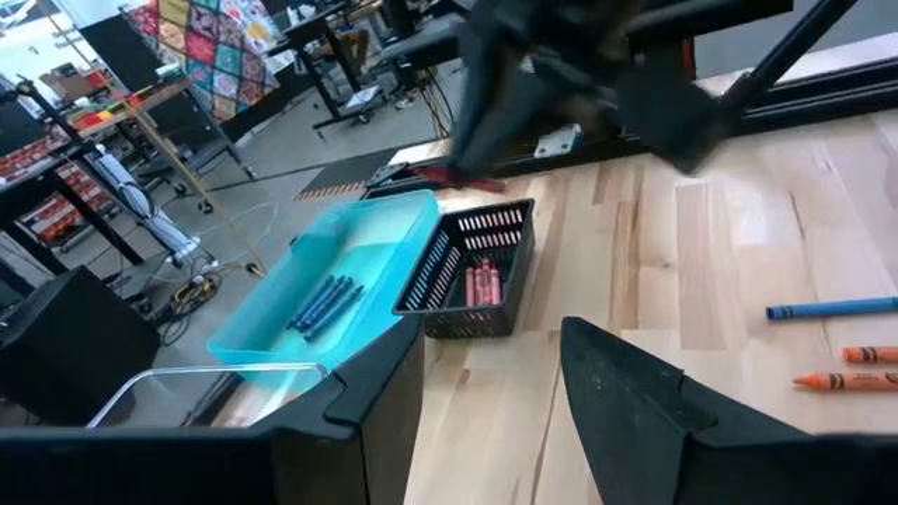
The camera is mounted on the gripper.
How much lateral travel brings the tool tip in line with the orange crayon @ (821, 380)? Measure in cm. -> Right by 21.4 centimeters
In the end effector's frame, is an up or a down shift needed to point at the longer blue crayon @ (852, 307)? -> Down
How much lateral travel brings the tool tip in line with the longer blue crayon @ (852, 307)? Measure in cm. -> Right by 25.7 centimeters
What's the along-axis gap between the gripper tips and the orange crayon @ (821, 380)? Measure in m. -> 0.136 meters
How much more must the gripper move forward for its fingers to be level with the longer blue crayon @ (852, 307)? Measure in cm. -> 17.6 centimeters
